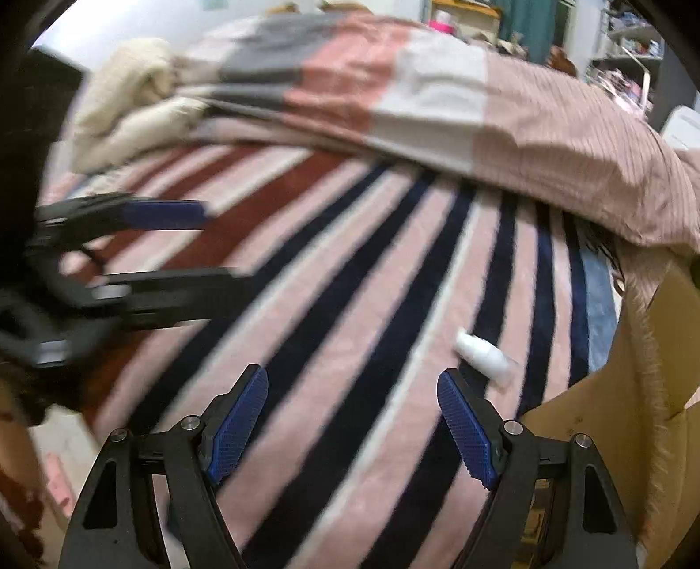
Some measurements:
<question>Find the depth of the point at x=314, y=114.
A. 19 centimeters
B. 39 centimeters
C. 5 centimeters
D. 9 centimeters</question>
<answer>B</answer>
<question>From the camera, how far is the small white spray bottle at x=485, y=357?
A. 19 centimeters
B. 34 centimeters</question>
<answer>A</answer>
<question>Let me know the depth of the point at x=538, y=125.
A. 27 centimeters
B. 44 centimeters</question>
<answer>A</answer>
